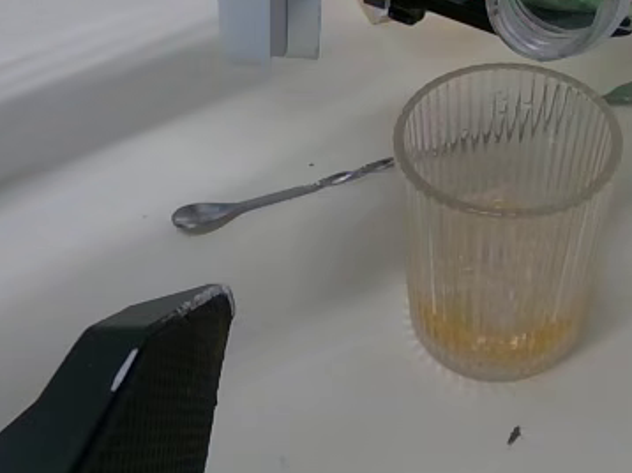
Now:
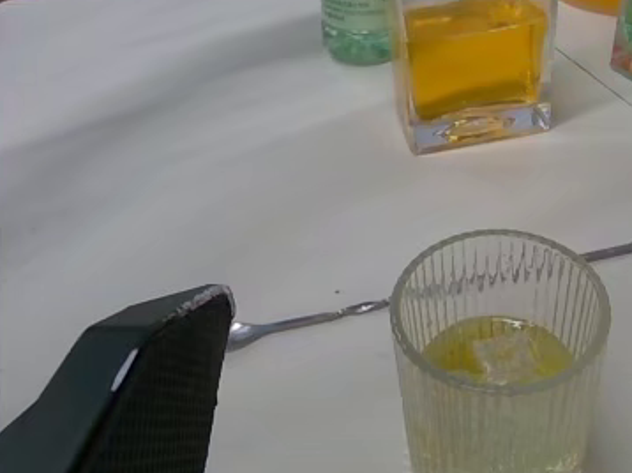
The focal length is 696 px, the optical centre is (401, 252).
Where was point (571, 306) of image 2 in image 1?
[573, 137]
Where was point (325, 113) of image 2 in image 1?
out of view
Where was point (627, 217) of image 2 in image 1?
[598, 71]
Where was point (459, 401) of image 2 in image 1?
[476, 234]
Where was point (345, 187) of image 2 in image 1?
[303, 61]
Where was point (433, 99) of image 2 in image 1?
out of view
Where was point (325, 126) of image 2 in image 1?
hidden
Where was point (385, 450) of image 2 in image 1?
[384, 313]
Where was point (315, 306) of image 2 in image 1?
[290, 180]
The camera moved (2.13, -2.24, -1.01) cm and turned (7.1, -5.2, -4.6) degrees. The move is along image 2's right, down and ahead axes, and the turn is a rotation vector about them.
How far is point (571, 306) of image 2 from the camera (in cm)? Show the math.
Same point in image 1: (573, 137)
Lens distortion: small
Corrected for the turn = (573, 137) rotated by (-7.1, 5.2, 4.6) degrees = (645, 239)
Parallax in x = 645 − 571 = 74 px
Pixels from centre = 645 − 401 = 244 px
Depth = (focal length × move right − pixels from centre × move ahead) / parallax = (696 × 2.13 − 244 × (-1.01)) / 74 = (1482.48 − (-246.44)) / 74 = 1728.92 / 74 = 23.4 cm
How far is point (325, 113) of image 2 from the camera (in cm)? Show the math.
Same point in image 1: out of view, so can't triangulate
Estimated depth ≈ 46.8 cm
